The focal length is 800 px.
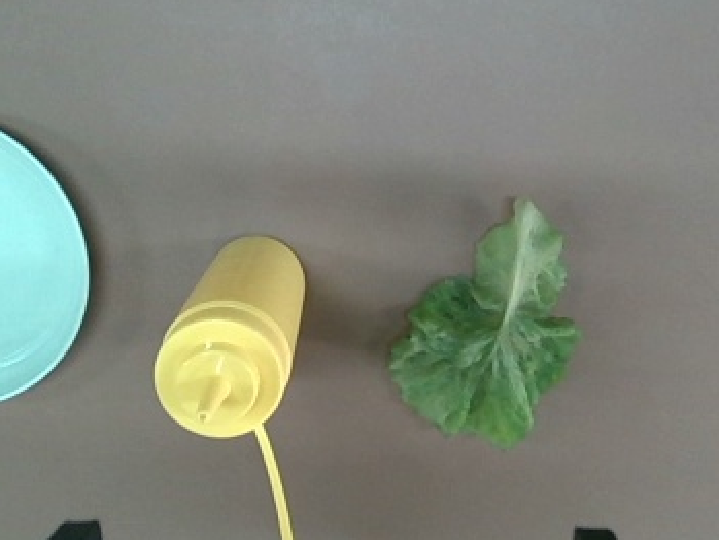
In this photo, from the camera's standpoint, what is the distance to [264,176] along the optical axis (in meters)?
0.521

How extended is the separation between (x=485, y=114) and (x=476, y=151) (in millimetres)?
24

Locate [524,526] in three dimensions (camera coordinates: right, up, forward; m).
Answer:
(0.122, -0.189, 0.587)

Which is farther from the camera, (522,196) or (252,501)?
(252,501)

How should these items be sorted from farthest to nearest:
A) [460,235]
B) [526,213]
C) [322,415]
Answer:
[322,415], [460,235], [526,213]

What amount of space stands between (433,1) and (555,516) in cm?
37.4

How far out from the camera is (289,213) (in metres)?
0.527

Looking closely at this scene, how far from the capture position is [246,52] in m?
0.500

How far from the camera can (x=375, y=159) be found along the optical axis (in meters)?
0.516

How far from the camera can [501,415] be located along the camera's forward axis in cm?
54.5

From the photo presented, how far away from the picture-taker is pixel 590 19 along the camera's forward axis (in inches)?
19.18

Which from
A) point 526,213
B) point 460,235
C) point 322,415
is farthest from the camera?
point 322,415

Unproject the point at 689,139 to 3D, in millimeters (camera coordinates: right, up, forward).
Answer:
(214, 85, 505)

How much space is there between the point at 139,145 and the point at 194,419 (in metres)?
0.215

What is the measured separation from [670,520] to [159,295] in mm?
404

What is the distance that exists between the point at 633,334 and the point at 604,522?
0.148m

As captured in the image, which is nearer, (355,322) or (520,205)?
(520,205)

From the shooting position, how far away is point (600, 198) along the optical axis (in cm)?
51.8

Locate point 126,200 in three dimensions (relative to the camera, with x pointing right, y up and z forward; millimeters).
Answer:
(-152, 45, 529)

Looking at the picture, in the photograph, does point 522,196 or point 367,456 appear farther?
point 367,456

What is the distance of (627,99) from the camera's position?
19.68 inches

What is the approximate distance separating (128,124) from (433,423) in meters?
0.288

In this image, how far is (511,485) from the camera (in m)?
0.578
